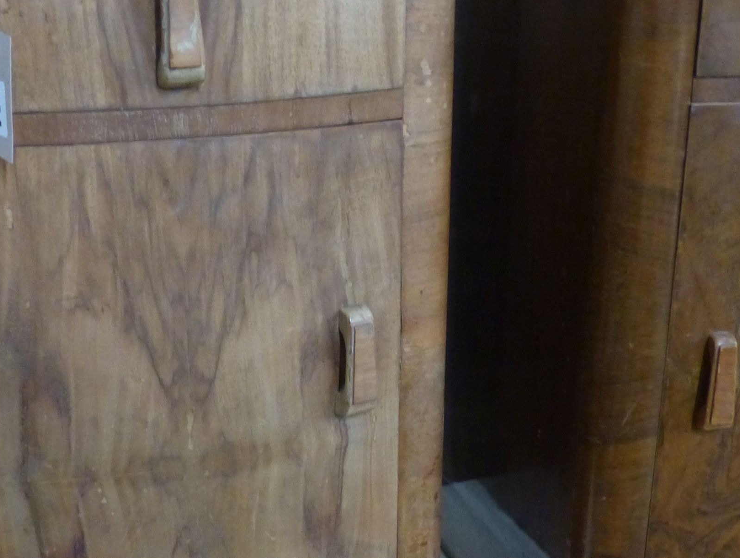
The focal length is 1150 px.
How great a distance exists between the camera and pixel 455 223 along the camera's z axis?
3.16ft

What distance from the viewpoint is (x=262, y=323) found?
0.69 meters

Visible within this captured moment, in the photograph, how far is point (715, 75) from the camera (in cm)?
71

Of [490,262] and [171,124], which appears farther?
[490,262]

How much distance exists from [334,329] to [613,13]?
0.85 ft

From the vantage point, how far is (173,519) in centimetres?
70

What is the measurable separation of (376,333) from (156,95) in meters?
0.20

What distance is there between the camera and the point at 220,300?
673 millimetres

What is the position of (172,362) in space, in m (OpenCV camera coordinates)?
(-0.11, 0.05, 0.68)

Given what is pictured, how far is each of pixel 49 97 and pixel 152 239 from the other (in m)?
0.09

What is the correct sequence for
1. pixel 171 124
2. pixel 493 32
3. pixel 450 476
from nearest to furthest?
pixel 171 124 → pixel 493 32 → pixel 450 476

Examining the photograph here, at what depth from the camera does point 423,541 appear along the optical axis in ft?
2.57

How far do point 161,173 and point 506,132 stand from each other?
0.32 metres

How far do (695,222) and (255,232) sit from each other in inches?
11.2

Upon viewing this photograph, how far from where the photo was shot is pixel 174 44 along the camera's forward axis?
0.61m

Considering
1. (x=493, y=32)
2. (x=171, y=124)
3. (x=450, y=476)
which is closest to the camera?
(x=171, y=124)

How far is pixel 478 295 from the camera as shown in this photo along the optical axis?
3.08 ft

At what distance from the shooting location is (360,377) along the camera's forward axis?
0.71m

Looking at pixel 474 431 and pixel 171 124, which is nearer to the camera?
pixel 171 124

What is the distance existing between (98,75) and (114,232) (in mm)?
85

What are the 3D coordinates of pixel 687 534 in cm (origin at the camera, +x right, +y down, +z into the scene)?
(23, 18, 81)

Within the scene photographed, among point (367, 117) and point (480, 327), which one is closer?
point (367, 117)

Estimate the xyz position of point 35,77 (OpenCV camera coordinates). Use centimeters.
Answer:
(-17, -10, 61)
